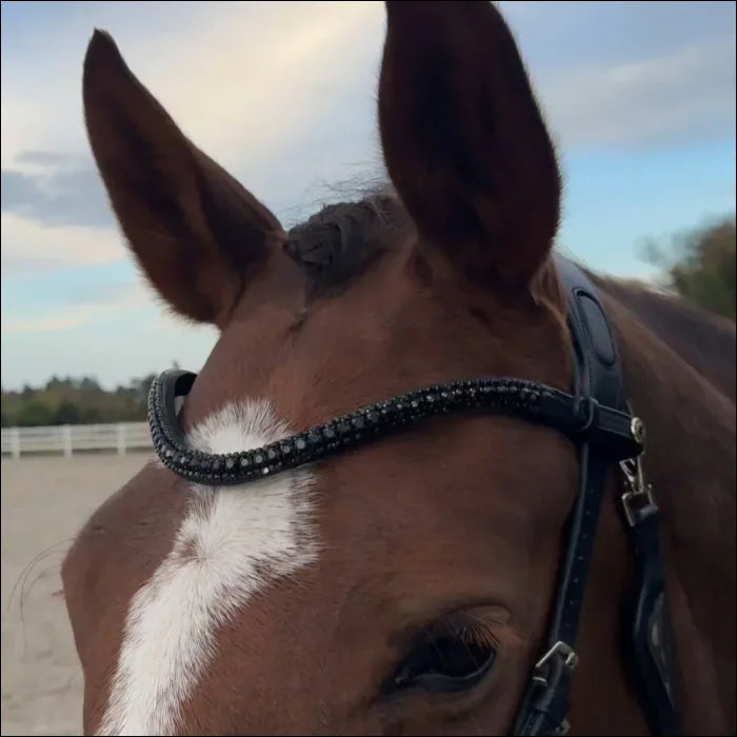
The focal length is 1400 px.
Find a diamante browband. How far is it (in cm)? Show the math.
Pixel: (380, 424)
Endpoints: (153, 437), (620, 412)
Size in the image = √((620 - 153)² + (437 - 412)²) = 468 px
True size ≈ 28.3 cm
Distance = focal length · true size / size in the image = 1400 · 28.3 / 468 = 84.7 cm
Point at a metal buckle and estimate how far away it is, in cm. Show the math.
Pixel: (635, 489)
Endpoints: (633, 458), (634, 525)
Size in the image = √((634 - 633)² + (525 - 458)²) = 67 px
True size ≈ 4.5 cm
Distance = focal length · true size / size in the image = 1400 · 4.5 / 67 = 94.0 cm
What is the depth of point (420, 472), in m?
0.818
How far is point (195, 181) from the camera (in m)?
0.980
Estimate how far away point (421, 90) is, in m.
0.816
